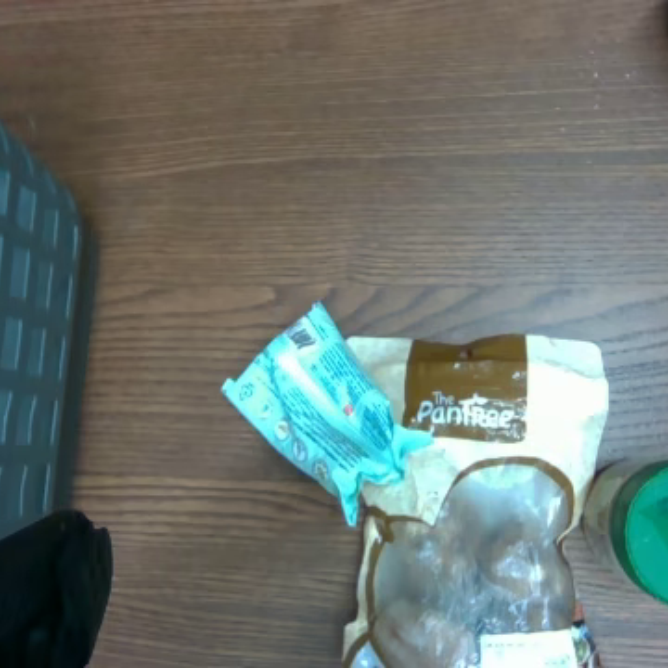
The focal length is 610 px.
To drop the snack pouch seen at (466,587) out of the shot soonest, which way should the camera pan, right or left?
left
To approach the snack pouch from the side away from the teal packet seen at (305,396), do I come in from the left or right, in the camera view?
right
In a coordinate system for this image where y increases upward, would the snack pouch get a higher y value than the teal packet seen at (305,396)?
no
